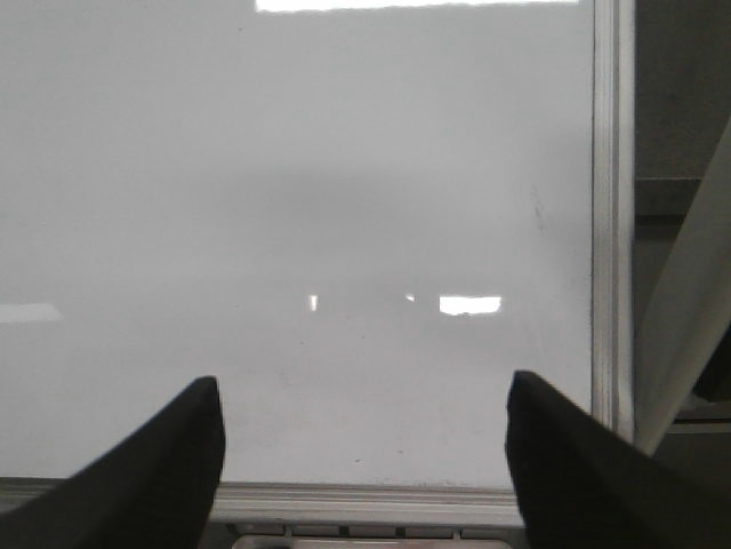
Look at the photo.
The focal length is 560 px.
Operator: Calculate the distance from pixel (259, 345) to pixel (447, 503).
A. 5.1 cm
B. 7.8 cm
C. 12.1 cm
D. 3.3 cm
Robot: C
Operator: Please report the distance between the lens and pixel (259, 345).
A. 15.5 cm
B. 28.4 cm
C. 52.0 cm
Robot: B
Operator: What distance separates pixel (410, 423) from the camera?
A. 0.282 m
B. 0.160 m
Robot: A
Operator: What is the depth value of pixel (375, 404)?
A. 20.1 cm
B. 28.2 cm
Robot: B
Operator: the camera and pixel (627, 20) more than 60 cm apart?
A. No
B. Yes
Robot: A
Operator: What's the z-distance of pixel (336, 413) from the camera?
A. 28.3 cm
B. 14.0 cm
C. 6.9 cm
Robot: A
